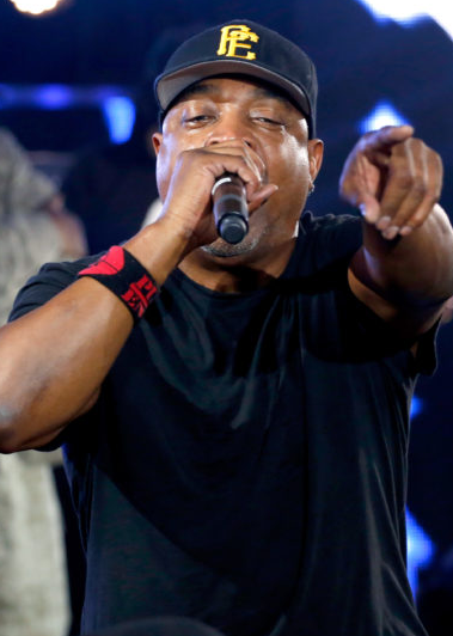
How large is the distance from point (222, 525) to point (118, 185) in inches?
200

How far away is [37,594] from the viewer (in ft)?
21.5

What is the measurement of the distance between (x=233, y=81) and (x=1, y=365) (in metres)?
0.93

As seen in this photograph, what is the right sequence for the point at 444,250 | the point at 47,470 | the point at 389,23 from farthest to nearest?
1. the point at 389,23
2. the point at 47,470
3. the point at 444,250

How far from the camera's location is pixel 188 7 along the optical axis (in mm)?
8208

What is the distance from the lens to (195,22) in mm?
8154

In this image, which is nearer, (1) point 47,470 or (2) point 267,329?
(2) point 267,329

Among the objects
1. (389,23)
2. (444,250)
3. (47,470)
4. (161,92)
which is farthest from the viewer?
(389,23)

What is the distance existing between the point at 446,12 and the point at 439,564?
8.10 feet

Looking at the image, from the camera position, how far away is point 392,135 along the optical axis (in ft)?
8.36

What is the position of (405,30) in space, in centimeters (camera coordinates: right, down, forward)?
(80, -129, 818)

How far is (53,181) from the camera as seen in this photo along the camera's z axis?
26.7 feet

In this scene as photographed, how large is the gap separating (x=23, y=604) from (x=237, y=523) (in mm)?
3630

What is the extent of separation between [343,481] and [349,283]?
41cm

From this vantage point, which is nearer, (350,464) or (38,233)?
(350,464)

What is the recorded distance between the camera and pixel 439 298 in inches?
116

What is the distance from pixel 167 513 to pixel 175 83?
3.02ft

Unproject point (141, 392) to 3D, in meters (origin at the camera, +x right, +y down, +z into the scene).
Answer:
(-0.15, 0.13, 3.13)

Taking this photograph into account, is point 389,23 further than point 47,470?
Yes

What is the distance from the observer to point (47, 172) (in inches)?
327

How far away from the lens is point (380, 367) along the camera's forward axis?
10.5 ft

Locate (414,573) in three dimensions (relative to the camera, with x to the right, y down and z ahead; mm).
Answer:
(788, 1072, 7661)

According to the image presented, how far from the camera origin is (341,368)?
3193 millimetres
